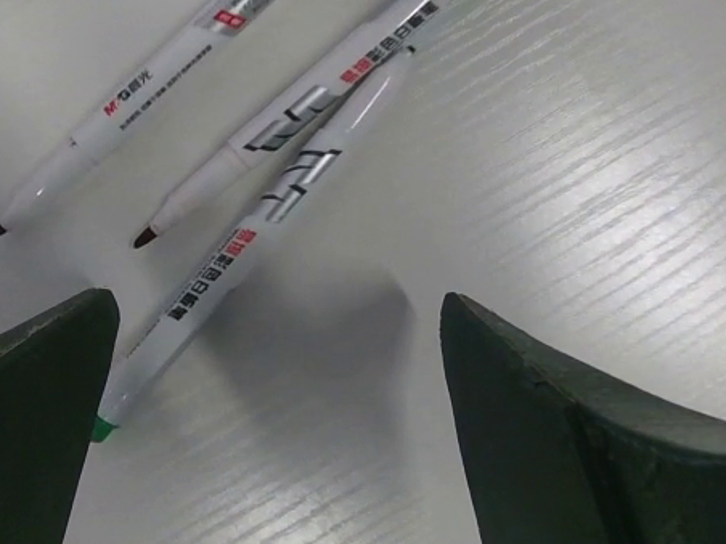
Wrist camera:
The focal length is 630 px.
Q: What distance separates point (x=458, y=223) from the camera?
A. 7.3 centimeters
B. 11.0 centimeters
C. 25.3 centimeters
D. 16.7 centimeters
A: D. 16.7 centimeters
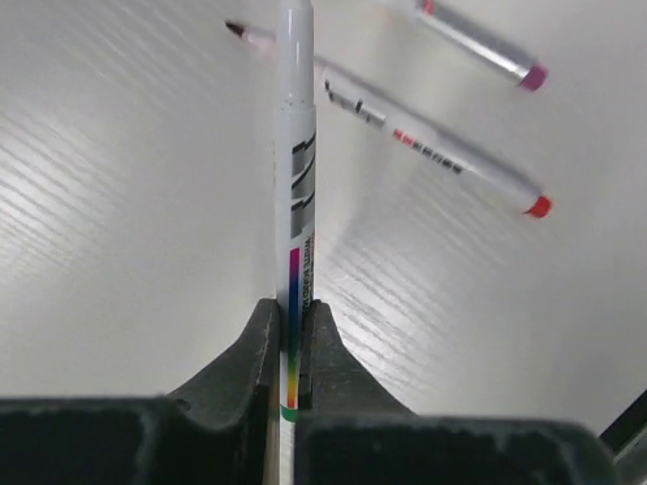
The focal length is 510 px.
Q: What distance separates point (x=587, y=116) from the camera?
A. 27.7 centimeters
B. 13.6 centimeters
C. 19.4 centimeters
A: C. 19.4 centimeters
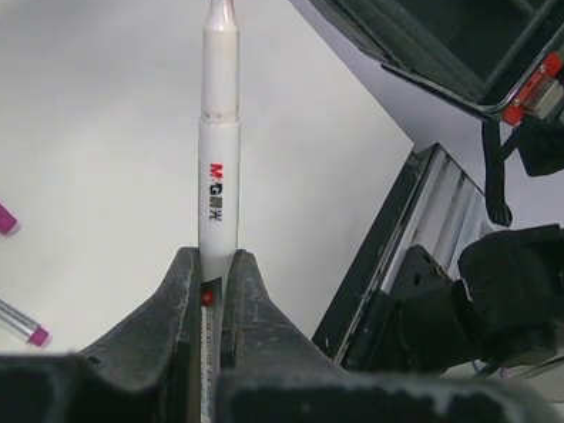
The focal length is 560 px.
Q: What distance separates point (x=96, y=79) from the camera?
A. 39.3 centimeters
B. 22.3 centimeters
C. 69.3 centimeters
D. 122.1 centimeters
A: A. 39.3 centimeters
